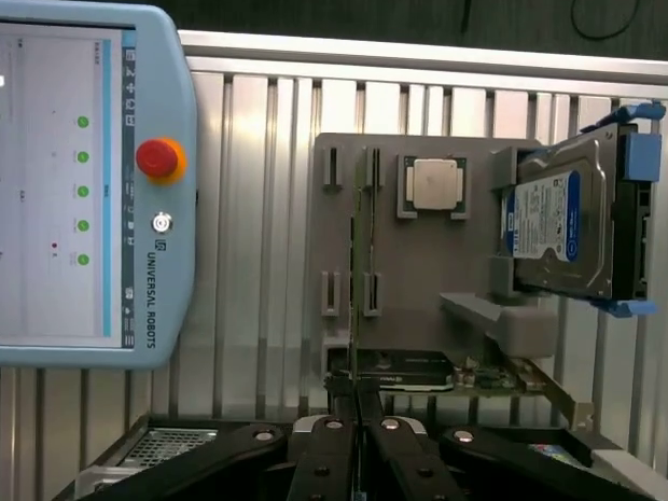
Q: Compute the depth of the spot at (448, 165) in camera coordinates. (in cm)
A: 36.9cm
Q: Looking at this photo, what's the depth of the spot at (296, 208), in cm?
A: 38.6cm
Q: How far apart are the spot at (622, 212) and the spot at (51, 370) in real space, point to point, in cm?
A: 46.3cm
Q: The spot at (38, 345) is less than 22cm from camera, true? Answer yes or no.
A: No
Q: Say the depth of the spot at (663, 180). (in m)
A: 0.399m
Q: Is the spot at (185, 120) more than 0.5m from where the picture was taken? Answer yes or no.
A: No
